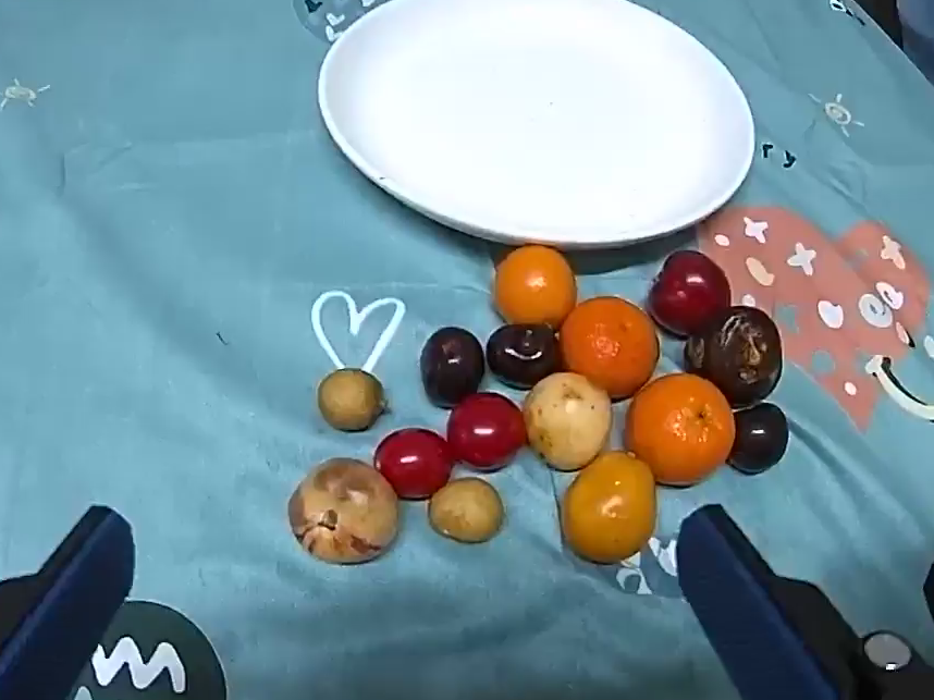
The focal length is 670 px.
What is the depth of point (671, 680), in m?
0.213
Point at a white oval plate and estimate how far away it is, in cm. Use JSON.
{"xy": [514, 107], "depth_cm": 39.2}
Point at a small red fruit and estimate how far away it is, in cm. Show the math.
Position in the image: (484, 431)
Edges: (460, 461), (509, 400)
Apparent size = sqrt((509 - 460)^2 + (461 - 400)^2) = 78 px
Real size ≈ 3.1 cm
Distance from the camera = focal length * real size / apparent size = 670 * 3.1 / 78 = 26.6 cm
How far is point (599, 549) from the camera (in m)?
0.230
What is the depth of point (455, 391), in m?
0.273
